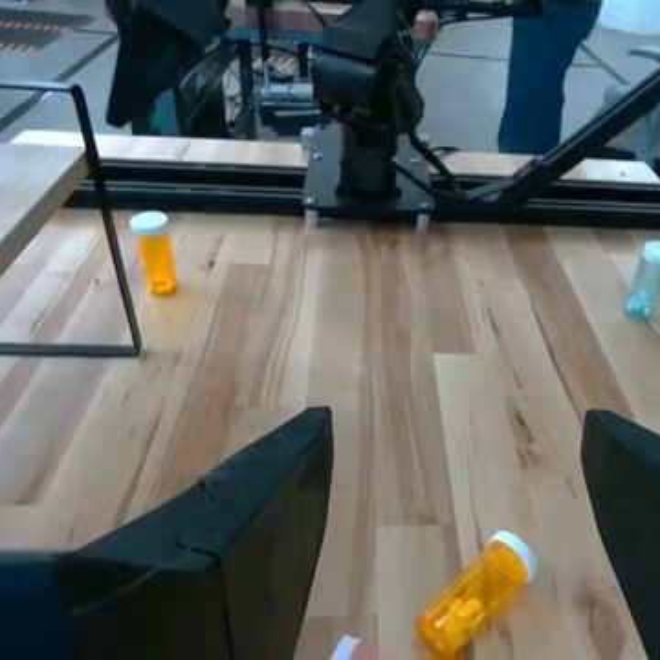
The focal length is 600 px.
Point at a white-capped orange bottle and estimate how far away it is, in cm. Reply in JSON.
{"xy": [503, 569], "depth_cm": 28.9}
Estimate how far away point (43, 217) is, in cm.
27.9
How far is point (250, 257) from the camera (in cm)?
52.2
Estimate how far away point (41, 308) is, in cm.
44.4
